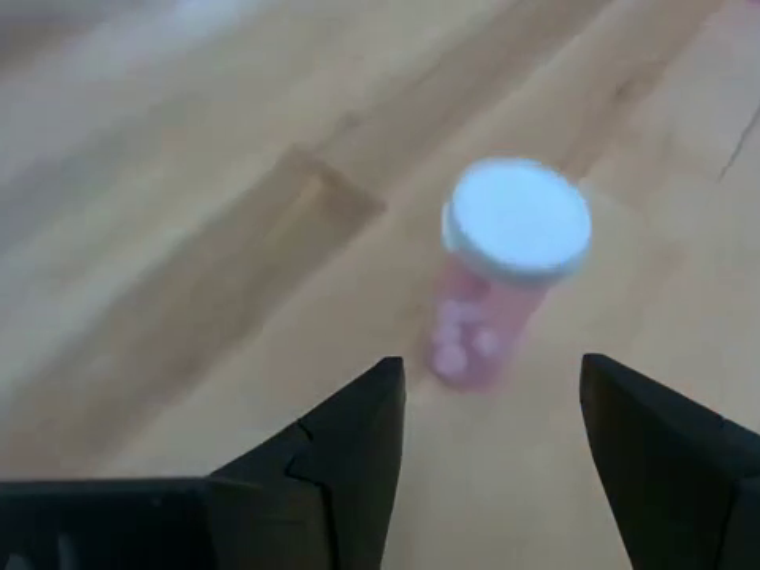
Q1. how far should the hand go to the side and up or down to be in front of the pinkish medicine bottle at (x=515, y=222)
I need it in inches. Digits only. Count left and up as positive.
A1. (-0.1, +1.4)

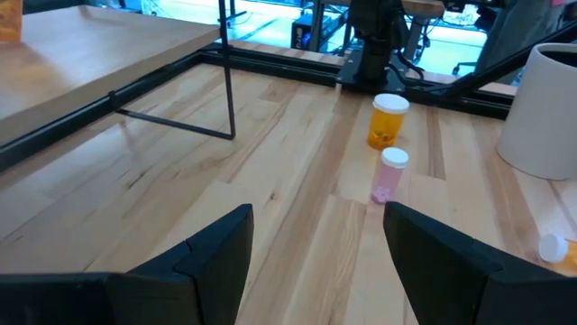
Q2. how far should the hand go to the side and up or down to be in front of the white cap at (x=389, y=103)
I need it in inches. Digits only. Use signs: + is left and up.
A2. (-4.6, +0.1)

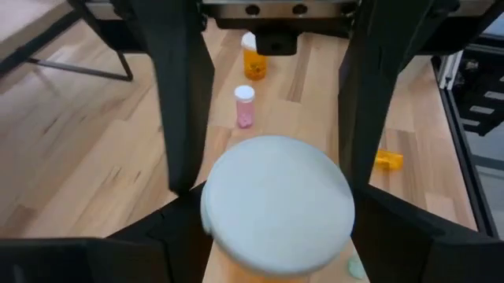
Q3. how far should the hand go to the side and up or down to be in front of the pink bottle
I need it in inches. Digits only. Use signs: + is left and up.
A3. (+1.0, +0.2)

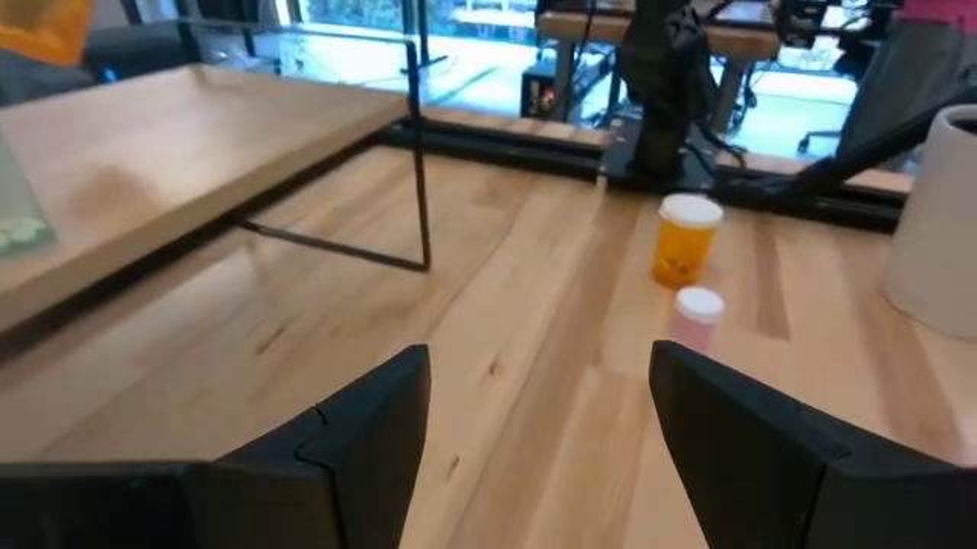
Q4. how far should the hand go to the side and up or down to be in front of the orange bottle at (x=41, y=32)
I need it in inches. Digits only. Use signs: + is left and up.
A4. (+8.7, +3.4)

